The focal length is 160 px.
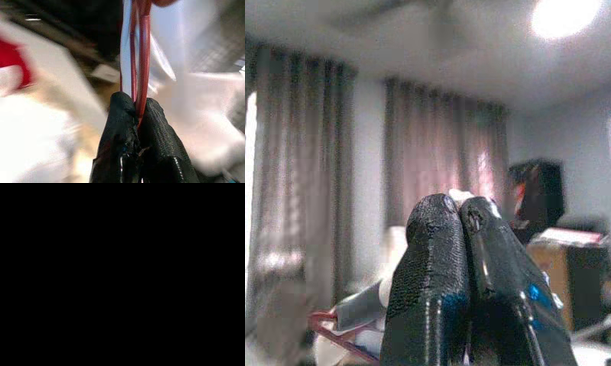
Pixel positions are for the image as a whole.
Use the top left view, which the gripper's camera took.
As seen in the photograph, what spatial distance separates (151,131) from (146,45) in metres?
0.036

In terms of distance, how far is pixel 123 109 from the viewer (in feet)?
0.232

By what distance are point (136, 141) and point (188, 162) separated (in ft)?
0.066

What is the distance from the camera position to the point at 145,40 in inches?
2.48

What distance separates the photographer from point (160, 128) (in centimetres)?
6.5

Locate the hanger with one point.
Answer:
[138, 50]

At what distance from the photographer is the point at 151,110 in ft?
0.243

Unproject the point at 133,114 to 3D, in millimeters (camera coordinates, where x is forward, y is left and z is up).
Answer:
(71, -5, -11)

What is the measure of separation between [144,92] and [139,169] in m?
0.031

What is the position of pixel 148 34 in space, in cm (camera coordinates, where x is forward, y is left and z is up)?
(6.4, -1.1, 2.3)

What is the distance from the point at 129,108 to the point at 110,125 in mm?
13

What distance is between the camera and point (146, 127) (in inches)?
2.73

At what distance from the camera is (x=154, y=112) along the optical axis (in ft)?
0.240

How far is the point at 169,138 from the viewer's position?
0.062 meters

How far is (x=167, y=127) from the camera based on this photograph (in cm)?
6.7

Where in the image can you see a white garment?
(180, 45)
